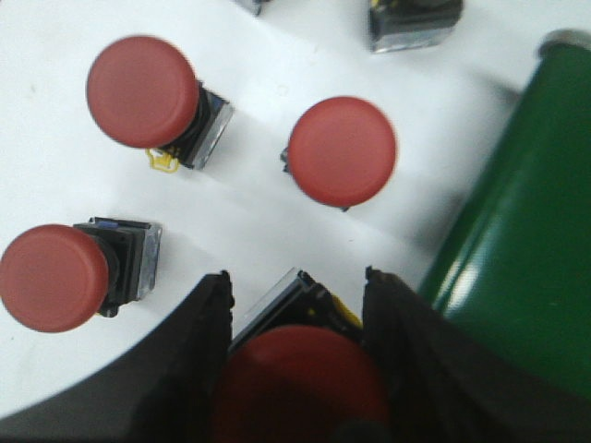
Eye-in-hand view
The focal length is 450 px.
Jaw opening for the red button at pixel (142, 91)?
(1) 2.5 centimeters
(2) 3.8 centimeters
2
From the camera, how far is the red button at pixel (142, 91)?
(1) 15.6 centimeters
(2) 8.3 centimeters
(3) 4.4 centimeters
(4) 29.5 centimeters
1
